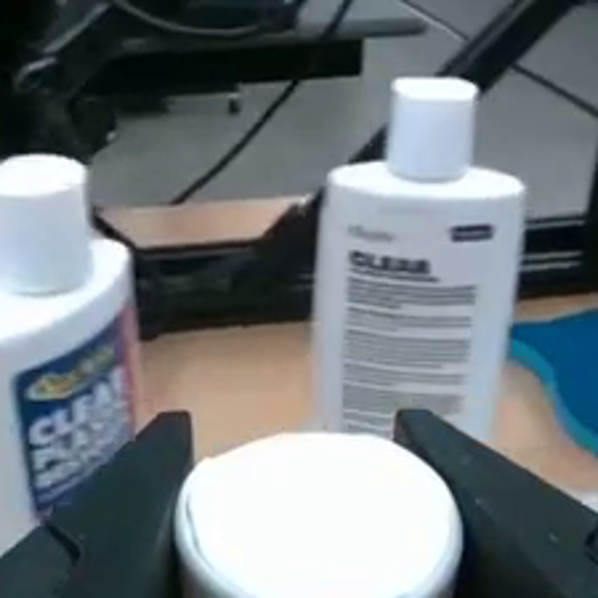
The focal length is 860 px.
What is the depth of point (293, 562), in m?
0.075
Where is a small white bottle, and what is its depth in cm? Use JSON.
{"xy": [421, 232], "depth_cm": 28.4}
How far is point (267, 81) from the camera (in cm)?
85.4
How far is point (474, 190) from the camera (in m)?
0.280
